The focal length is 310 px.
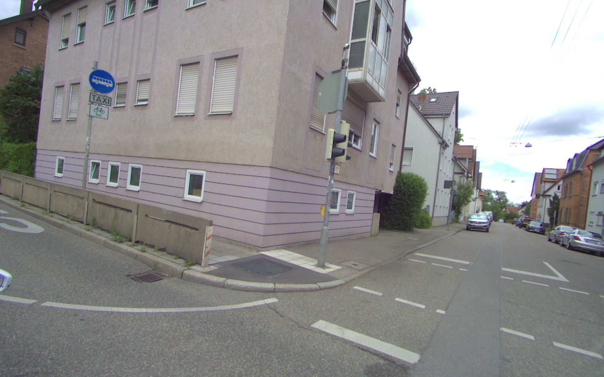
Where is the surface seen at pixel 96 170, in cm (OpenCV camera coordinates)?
(-750, -92, 1128)

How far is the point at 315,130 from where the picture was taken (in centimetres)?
817

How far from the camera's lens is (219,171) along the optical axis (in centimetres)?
773

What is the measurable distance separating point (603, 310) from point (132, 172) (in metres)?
12.1

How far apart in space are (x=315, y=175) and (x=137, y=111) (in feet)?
19.6

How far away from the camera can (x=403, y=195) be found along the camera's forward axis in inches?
693

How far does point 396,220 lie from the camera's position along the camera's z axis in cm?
1797

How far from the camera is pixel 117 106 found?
403 inches

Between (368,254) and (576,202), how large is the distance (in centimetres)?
4080

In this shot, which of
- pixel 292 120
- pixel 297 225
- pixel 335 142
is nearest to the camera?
pixel 335 142

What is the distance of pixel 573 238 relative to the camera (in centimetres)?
1840

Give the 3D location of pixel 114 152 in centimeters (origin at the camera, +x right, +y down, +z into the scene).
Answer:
(-624, -143, 1026)

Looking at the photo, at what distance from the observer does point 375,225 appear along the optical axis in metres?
13.3

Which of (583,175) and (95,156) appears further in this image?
(583,175)

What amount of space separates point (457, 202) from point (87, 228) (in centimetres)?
4222

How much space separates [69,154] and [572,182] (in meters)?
50.3

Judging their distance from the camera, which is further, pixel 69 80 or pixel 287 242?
pixel 69 80

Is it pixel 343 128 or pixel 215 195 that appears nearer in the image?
pixel 343 128

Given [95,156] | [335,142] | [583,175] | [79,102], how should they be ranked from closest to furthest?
[335,142] < [95,156] < [79,102] < [583,175]

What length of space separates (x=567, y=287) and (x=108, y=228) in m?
10.8

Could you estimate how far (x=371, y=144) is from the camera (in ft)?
38.7

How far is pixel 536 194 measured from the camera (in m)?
72.7

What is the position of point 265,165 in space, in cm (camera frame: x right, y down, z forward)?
(-85, -68, 692)
